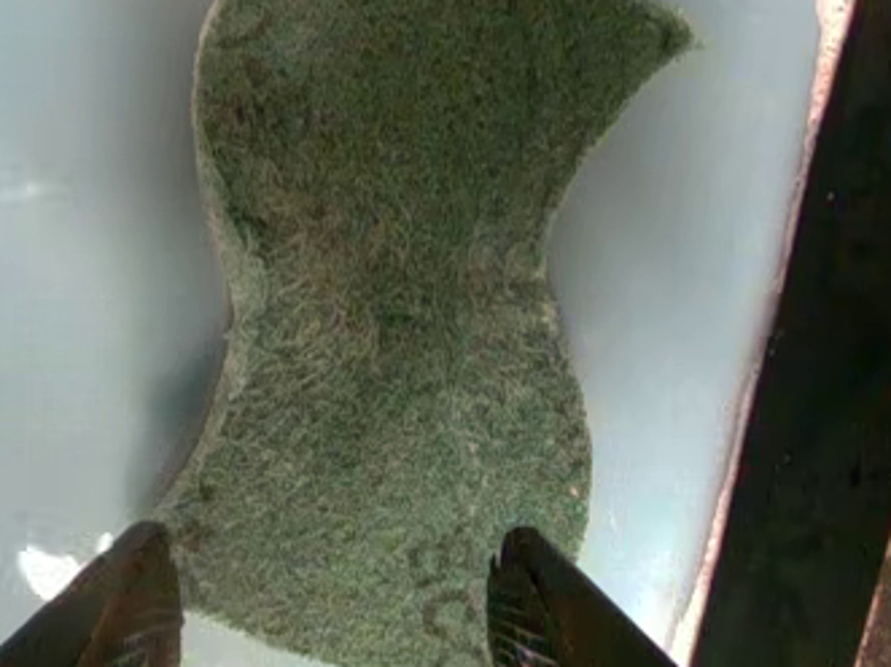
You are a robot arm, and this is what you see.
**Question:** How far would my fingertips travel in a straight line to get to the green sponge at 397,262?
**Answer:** Around 5.1 cm, I'd say.

